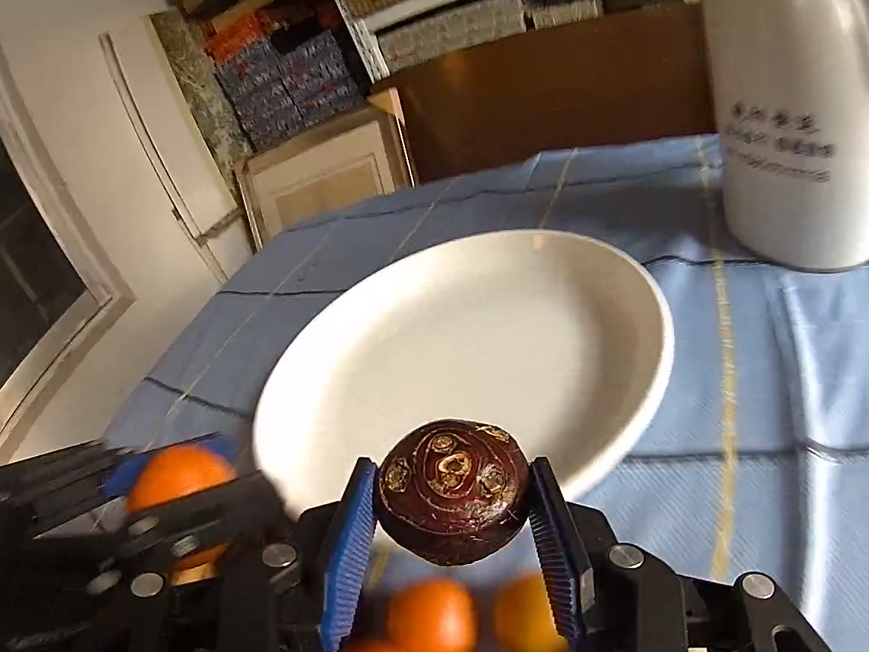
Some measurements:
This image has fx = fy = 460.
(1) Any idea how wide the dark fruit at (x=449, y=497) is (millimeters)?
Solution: 37 millimeters
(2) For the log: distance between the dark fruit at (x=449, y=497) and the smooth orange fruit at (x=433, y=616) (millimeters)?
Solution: roughly 80 millimeters
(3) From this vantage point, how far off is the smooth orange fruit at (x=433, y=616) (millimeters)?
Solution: 151 millimeters.
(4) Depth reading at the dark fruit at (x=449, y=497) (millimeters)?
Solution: The camera is 105 millimeters from the dark fruit at (x=449, y=497).
